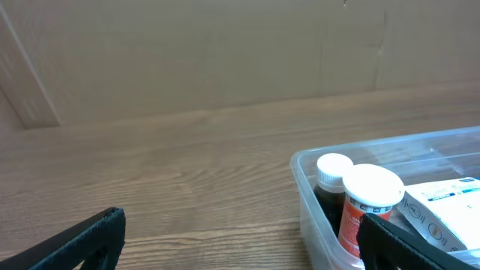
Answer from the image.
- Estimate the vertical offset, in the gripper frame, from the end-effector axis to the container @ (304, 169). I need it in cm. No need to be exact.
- Move the gripper 6cm down.
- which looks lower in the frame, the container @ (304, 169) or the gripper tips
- The gripper tips are lower in the frame.
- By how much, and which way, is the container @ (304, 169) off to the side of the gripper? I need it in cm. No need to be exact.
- That's 6cm to the right.
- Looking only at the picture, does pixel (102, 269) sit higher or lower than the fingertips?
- Pixel (102, 269) is lower in the picture.
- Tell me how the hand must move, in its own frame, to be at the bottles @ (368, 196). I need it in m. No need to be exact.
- Go 0.07m to the right, 0.02m down and 0.04m forward.
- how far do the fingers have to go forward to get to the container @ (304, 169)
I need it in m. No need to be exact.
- 0.13m along the approach axis.
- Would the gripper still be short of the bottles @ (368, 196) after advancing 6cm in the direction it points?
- Nope.
